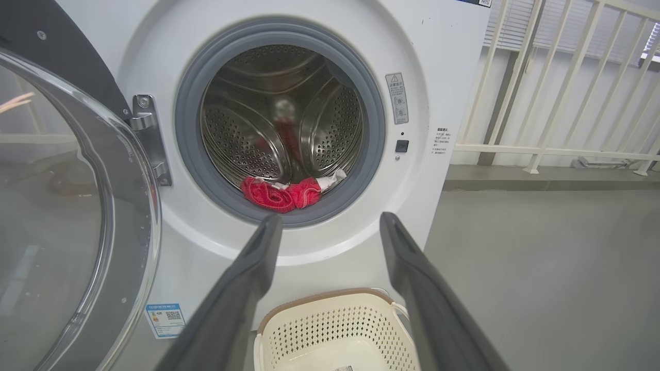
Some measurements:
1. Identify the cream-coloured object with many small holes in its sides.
It is a plastic laundry basket.
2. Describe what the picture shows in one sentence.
A two-jawed gripper faces an open white front-loading washing machine with red and white fabric in its drum and a cream basket below it.
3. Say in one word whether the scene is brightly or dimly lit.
Brightly
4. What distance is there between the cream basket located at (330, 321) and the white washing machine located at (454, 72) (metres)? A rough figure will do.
0.56 meters
